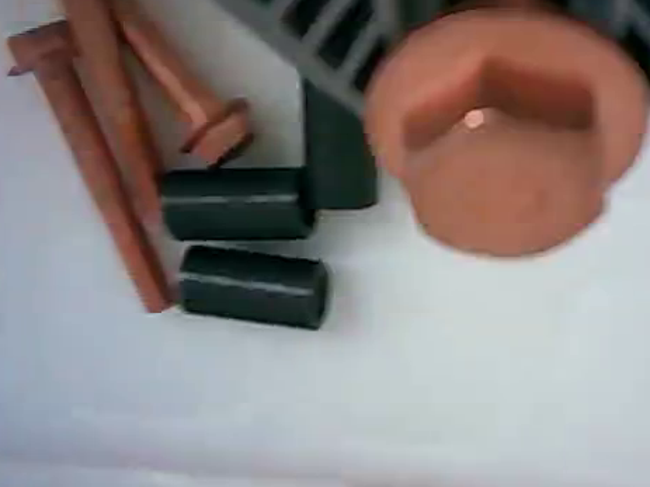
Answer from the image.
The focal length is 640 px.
**What's the as-the-crow-flies distance from point [178, 417] to point [375, 279], in centimeters?**
about 11.5 cm

**Quick one: depth of point [375, 279], in centimeters?**
about 31.9 cm

**Estimate the real-world distance between point [162, 365] and point [333, 385]. In centimeters, please.**
about 8.2 cm

**What's the length of the vector from point [560, 312] to point [490, 475], in centimeters?**
about 8.9 cm

**Give the depth of point [162, 365] relative to the camera. In centimeters, please.**
about 29.8 cm

**Please report the distance between the lens and point [490, 475]. In centimeters, please.**
about 31.2 cm

